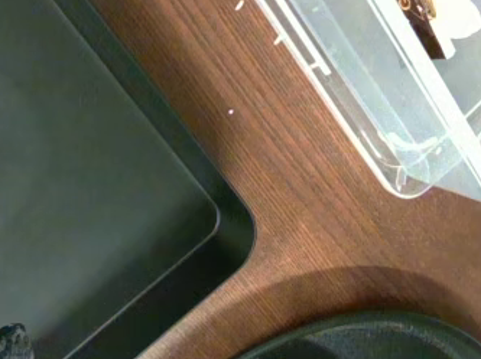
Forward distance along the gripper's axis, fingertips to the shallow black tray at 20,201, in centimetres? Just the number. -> 14.7
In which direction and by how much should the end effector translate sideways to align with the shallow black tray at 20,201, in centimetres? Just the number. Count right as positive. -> -12.9
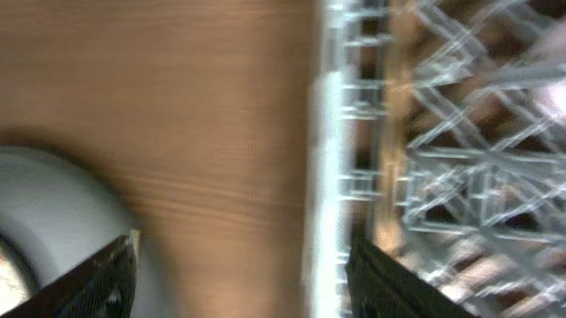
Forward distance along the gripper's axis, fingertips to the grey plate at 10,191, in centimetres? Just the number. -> 21.8
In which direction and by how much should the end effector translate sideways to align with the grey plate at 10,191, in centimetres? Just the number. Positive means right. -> -24.2
